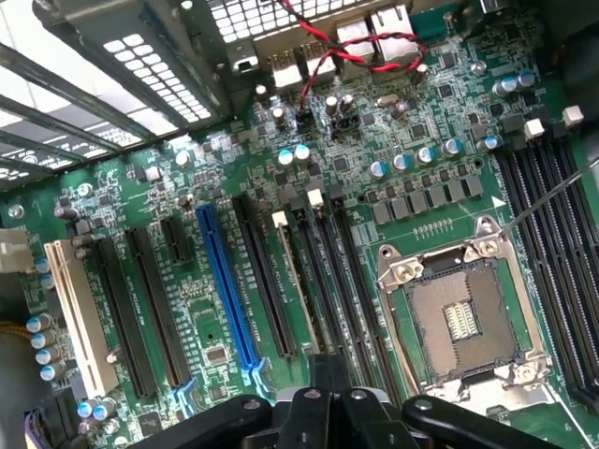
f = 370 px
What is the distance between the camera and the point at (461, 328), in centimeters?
20.1 cm from the camera.
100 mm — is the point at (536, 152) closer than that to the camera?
No
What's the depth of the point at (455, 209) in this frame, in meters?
Maybe 0.201 m.
